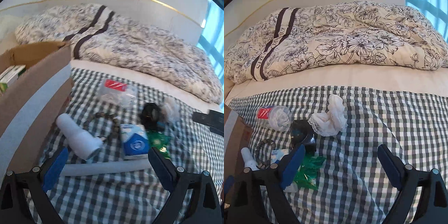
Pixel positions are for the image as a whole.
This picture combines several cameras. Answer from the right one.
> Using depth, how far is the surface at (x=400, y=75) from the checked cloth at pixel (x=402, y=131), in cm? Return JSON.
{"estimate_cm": 19.9}
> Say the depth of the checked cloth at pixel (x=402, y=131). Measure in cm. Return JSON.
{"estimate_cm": 19.3}
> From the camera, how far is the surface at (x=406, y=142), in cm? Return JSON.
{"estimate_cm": 18.0}
